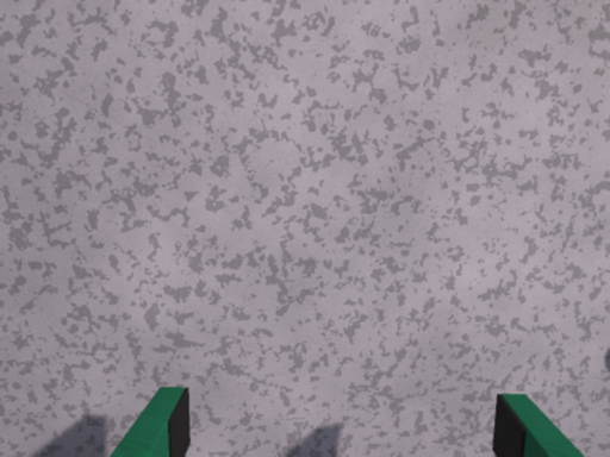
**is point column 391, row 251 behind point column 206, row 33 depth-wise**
yes

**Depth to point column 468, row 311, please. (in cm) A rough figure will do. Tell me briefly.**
About 20 centimetres.

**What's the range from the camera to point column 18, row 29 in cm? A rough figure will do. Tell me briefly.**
16 centimetres.

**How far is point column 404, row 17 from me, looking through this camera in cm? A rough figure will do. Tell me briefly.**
It's roughly 17 centimetres from the lens.

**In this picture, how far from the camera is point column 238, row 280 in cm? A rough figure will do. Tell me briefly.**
It's about 19 centimetres away.

